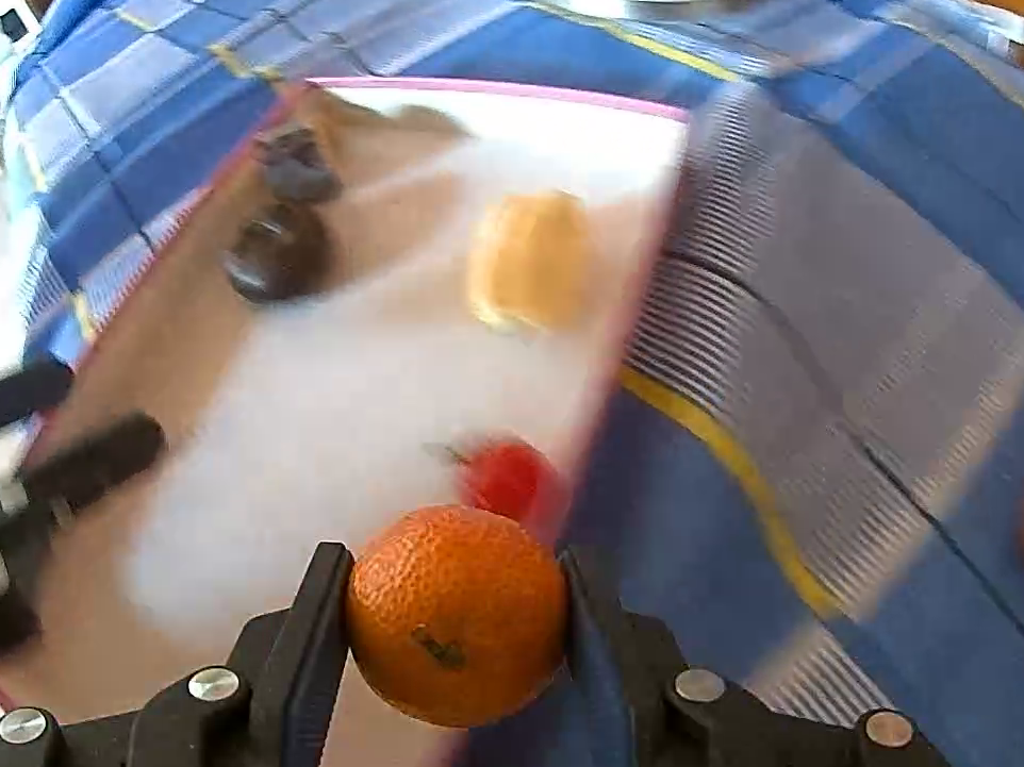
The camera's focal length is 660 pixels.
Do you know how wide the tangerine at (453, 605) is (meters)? About 0.036 m.
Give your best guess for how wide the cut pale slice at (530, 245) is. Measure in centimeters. About 4.1 cm, judging by the image.
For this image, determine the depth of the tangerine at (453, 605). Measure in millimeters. I'd say 95 mm.
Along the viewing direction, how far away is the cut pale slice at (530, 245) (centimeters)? About 21.0 cm.
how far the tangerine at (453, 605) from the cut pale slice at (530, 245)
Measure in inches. Close to 5.6 in.
